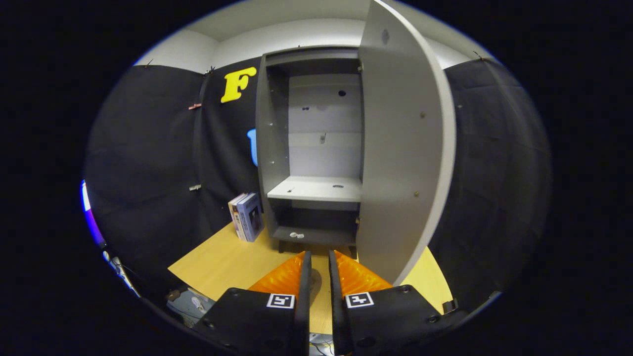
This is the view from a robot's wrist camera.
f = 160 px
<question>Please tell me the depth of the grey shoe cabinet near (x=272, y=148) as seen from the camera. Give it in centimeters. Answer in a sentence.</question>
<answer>Relative to the camera, the grey shoe cabinet near (x=272, y=148) sits at a depth of 54.1 cm.</answer>
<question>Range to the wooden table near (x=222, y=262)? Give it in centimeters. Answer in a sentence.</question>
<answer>The range from the camera to the wooden table near (x=222, y=262) is 53.4 cm.</answer>
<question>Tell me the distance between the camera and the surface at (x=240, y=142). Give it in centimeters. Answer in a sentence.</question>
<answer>The camera sees the surface at (x=240, y=142) at a depth of 89.0 cm.</answer>
